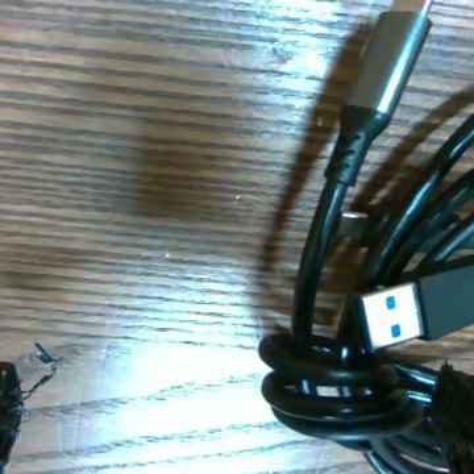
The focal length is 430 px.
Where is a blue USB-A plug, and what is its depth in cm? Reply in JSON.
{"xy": [396, 315], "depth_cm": 8.7}
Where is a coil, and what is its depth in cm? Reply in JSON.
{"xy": [329, 382], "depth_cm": 9.8}
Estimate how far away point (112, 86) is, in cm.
10.4
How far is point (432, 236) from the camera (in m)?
0.099
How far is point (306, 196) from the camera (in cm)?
11.5
